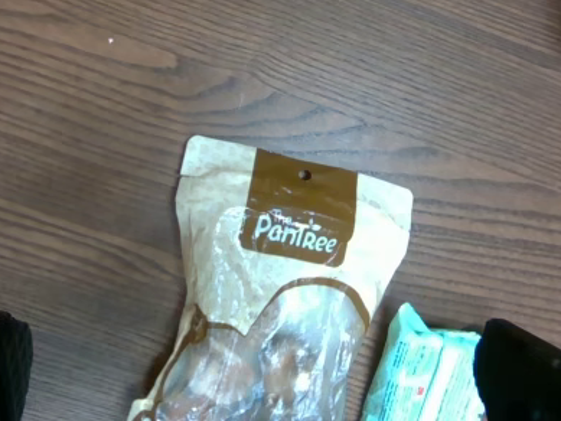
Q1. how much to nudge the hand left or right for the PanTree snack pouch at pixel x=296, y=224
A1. From here, 3.0 cm right.

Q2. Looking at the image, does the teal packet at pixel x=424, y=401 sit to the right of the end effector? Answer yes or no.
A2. yes

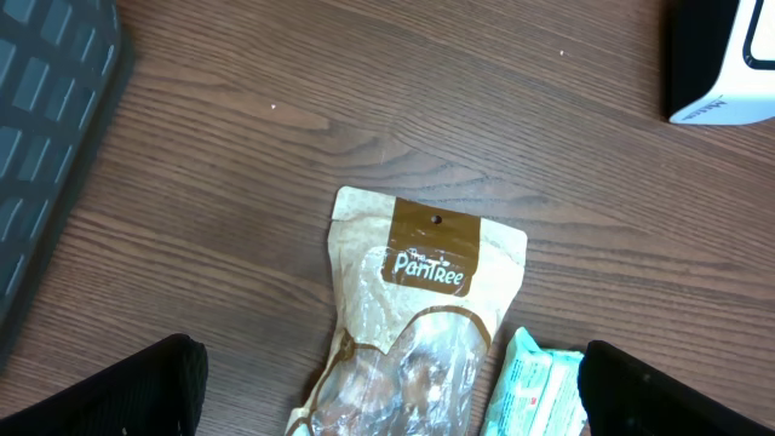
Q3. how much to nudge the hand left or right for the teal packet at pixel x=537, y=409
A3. From here, 11.0 cm right.

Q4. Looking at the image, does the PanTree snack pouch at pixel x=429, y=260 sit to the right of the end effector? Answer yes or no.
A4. yes

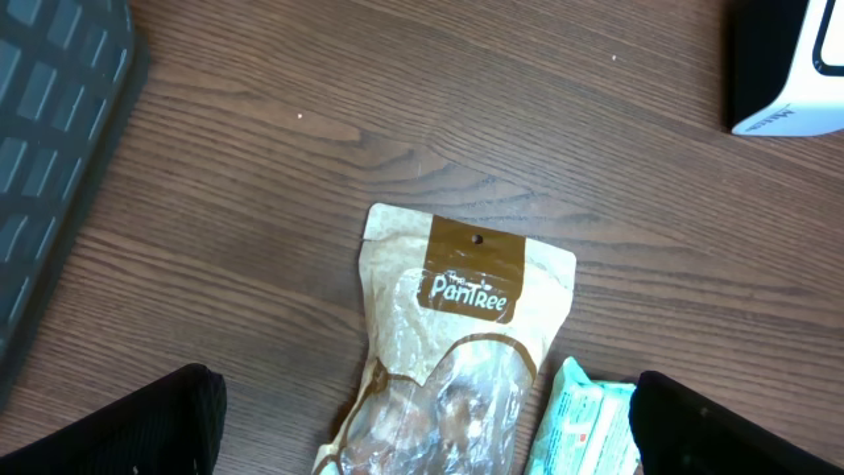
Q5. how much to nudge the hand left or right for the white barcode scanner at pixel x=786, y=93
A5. From here, 23.8 cm right.

